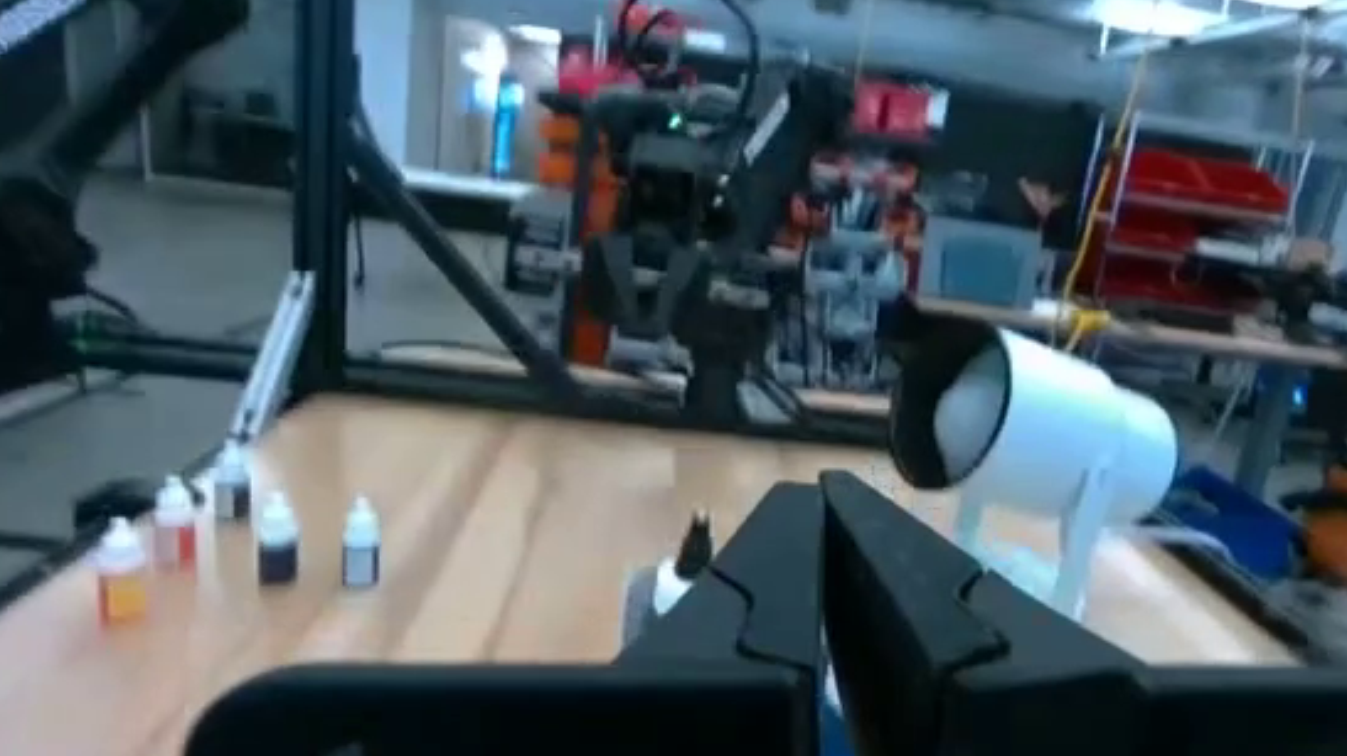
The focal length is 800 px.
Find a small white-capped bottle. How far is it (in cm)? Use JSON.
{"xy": [360, 530], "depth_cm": 43.2}
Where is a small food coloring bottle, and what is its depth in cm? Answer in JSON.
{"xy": [121, 555], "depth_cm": 38.0}
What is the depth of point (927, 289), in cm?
228.7
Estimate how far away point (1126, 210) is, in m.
3.97
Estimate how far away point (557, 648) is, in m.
0.41
